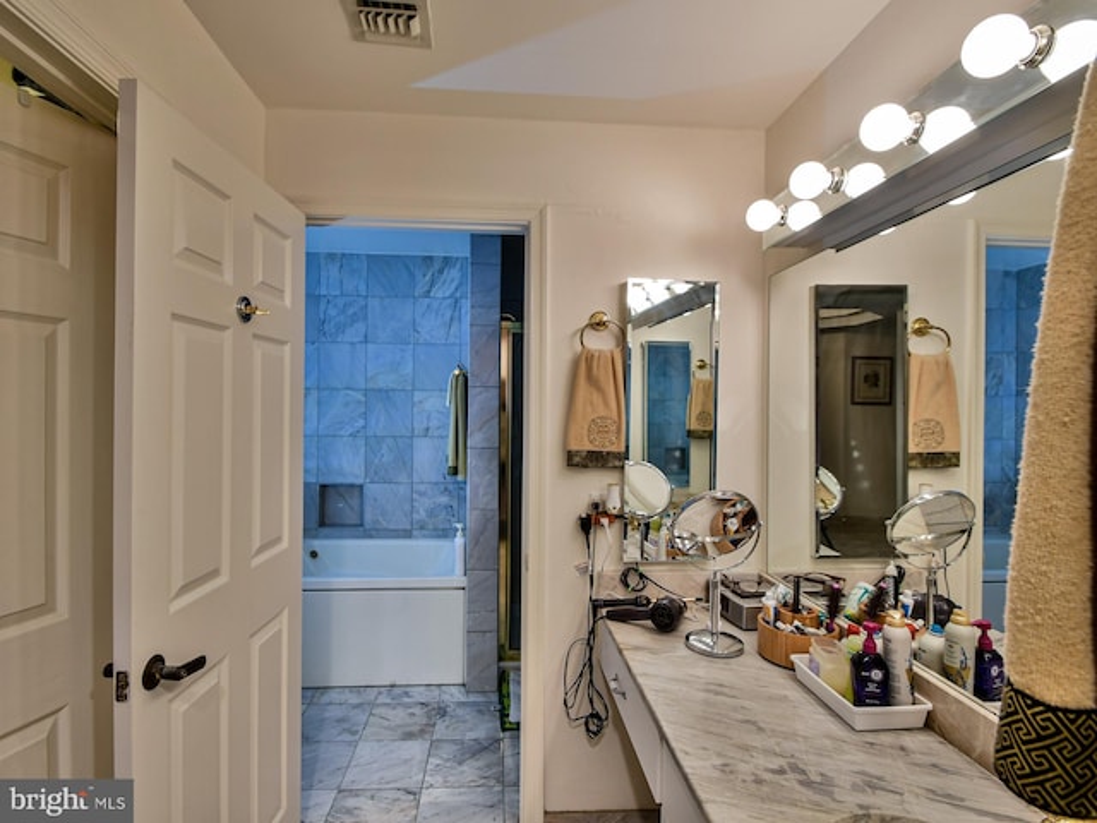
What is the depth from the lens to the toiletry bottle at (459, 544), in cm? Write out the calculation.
Edges: (460, 522), (459, 565)
True size parallel to the image plane ≈ 24.8 cm
Size in the image = √((460 - 459)² + (565 - 522)²) = 43 px
Focal length ≈ 550 px
Depth = focal length · true size / size in the image = 550 · 24.8 / 43 = 317.2 cm
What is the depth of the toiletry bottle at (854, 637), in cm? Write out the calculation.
Edges: (859, 625), (849, 656)
True size parallel to the image plane ≈ 7.5 cm
Size in the image = √((859 - 849)² + (656 - 625)²) = 33 px
Depth = focal length · true size / size in the image = 550 · 7.5 / 33 = 125.0 cm
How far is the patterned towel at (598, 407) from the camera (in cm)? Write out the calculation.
Edges: (595, 347), (595, 467)
True size parallel to the image plane ≈ 39.6 cm
Size in the image = 467 - 347 = 120 px
Depth = focal length · true size / size in the image = 550 · 39.6 / 120 = 181.5 cm
